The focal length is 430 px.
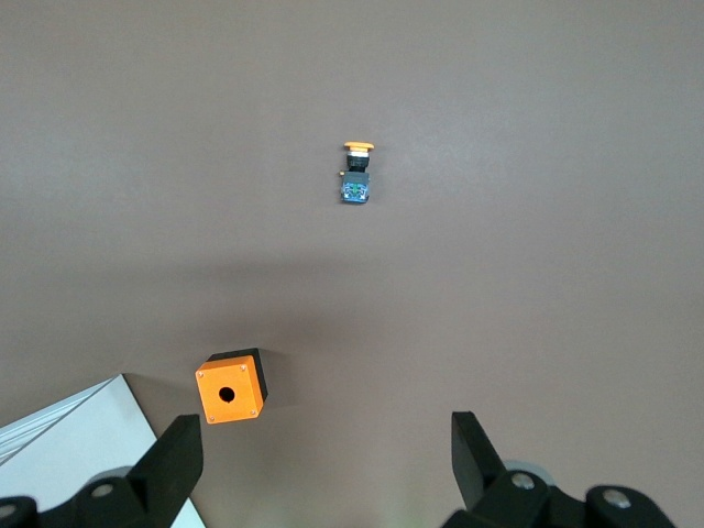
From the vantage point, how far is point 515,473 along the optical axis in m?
0.109

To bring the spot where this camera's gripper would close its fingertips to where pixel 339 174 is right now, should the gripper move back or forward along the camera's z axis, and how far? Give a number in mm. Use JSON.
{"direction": "forward", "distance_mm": 415}

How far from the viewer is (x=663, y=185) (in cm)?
57.2

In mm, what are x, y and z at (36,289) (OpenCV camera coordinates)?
(-463, 35, 614)

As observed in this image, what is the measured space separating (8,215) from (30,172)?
2.80 inches

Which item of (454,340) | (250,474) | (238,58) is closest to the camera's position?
(238,58)

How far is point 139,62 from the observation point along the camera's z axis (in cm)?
56.0

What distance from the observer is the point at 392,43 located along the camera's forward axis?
549 millimetres

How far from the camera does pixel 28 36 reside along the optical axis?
1.829ft

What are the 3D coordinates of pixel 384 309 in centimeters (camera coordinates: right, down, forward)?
(4.3, 6.3, 60.9)

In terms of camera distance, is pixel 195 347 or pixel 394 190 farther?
pixel 195 347

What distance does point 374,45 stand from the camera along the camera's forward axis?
55.0 cm

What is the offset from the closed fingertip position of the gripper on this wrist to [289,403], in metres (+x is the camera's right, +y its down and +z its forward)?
(-0.086, 0.146, 0.473)

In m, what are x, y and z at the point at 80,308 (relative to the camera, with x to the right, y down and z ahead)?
(-0.401, 0.063, 0.618)

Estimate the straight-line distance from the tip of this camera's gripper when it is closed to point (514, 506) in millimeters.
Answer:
83

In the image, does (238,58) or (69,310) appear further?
(69,310)

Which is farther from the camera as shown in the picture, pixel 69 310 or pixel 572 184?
pixel 69 310

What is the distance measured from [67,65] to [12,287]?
0.325 meters

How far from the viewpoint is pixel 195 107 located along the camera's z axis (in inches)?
22.37

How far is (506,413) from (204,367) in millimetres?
442

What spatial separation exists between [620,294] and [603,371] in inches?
4.59

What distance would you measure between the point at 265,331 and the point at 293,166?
0.238 m

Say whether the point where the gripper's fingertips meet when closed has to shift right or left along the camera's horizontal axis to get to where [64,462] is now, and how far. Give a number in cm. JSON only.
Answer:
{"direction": "left", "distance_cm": 31.4}

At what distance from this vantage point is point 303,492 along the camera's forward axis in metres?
0.662

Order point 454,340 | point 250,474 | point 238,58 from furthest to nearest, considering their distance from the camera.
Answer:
point 250,474 > point 454,340 > point 238,58

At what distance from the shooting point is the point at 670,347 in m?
0.610

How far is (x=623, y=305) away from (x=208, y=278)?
0.592m
